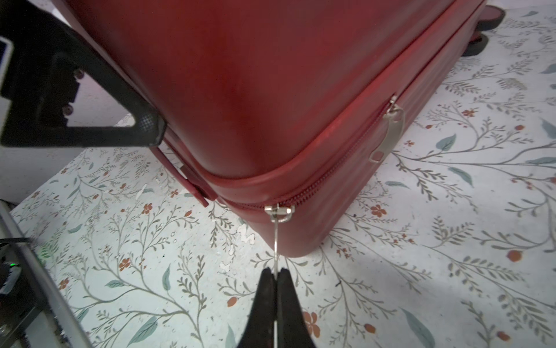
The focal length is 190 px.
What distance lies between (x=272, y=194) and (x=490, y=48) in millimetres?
444

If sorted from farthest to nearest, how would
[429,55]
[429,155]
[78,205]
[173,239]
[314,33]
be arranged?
[78,205] > [173,239] > [429,155] > [429,55] > [314,33]

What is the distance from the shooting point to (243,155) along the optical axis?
81 millimetres

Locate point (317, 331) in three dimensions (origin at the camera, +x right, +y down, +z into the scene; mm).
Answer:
(36, 127, 166)

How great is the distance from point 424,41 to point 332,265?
0.599 ft

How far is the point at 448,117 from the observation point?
0.254 metres

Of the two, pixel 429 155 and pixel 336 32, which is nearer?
pixel 336 32

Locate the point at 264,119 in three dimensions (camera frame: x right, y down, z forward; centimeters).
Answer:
(-0.4, -1.8, 7.1)

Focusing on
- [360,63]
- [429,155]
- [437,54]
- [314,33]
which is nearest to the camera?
[314,33]

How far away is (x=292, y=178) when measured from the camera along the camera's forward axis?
0.094m

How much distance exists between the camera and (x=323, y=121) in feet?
0.297

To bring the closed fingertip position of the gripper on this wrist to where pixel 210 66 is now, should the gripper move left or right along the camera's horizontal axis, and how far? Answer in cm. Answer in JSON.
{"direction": "left", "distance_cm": 2.0}

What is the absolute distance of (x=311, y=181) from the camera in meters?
0.106

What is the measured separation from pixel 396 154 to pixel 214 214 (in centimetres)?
24.9

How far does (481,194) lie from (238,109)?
25.3 centimetres

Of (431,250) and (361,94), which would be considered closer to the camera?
(361,94)

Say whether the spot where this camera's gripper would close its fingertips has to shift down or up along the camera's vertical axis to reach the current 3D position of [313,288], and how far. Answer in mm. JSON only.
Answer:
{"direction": "down", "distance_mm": 53}

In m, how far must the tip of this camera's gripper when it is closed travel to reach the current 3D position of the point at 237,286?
0.133

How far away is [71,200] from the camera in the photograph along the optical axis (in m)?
0.391

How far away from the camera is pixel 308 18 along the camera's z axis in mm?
62

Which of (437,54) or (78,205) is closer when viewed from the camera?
(437,54)

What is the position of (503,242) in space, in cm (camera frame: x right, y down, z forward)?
(19.5, 5.7, 16.6)

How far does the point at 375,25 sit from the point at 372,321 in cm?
19.3

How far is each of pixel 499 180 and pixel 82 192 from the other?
0.655 m

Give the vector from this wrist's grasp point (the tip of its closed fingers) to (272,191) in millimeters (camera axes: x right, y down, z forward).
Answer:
(-2, -42, 0)

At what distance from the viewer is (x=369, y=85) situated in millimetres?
106

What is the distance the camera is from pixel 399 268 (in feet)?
0.575
